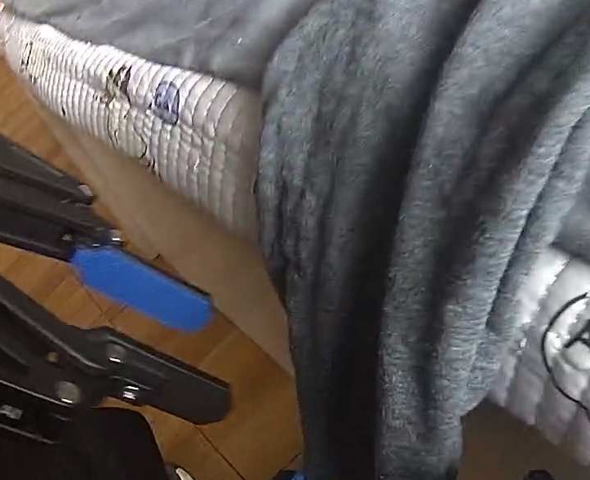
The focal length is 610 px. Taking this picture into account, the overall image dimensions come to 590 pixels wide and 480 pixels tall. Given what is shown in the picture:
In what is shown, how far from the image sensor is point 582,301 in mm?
140

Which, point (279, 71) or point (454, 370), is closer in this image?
point (454, 370)

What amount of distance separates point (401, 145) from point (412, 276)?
38 mm

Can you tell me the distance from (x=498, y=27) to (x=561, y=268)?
6.9 cm

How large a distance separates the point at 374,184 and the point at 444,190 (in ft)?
0.080

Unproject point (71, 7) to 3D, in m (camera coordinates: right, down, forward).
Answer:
(-0.163, -0.167, 0.391)

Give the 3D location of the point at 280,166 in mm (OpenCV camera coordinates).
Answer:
(-5, -23, 188)

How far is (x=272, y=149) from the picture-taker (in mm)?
189

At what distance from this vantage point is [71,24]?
383 mm

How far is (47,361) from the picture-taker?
14.8cm

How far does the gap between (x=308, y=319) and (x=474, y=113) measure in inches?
3.05

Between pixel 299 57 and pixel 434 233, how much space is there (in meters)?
0.080

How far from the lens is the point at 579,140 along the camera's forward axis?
133 mm

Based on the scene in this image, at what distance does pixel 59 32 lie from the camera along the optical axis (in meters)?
0.398

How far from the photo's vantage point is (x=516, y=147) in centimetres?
13.2

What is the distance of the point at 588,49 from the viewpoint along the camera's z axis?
137 mm

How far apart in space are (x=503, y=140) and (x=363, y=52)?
54 mm

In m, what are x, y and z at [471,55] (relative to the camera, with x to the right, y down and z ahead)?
(0.044, -0.050, 0.151)

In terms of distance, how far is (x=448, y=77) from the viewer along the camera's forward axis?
0.493 ft

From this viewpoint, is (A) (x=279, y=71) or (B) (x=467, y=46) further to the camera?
(A) (x=279, y=71)
